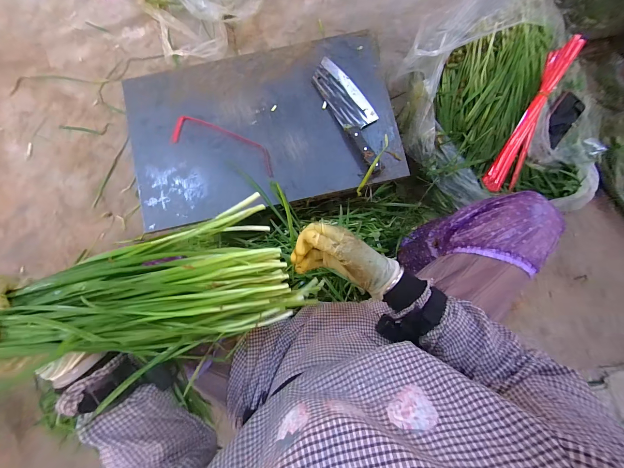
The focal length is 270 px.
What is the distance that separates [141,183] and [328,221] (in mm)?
432

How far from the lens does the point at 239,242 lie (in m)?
0.687

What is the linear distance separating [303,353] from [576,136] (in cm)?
88.1

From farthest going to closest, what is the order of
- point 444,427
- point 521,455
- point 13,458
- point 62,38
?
point 62,38 > point 13,458 > point 444,427 > point 521,455

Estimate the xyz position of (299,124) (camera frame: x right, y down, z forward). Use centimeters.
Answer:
(-2.8, -24.9, 61.1)

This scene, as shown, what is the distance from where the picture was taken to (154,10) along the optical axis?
0.967 meters

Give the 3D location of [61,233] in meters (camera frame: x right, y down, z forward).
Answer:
(-0.821, -0.001, 0.883)

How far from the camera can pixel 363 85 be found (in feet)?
2.066

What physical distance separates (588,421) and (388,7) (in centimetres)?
121.2

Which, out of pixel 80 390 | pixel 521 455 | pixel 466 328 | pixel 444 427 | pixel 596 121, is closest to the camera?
pixel 521 455

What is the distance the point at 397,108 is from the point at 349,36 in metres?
0.392

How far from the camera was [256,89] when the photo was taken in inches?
24.17

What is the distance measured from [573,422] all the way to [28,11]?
1.731 metres

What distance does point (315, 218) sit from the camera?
692 millimetres

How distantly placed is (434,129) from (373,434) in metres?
0.698

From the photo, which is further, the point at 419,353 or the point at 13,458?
the point at 13,458

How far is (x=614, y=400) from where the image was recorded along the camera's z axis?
35.06 inches

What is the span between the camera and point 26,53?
955mm

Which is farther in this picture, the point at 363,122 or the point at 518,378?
the point at 363,122

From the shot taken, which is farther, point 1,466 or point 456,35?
point 1,466

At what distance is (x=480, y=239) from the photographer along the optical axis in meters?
0.461

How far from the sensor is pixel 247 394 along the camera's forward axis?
43.0 centimetres

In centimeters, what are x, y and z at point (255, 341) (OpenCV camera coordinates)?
(-9.5, 18.1, 45.2)
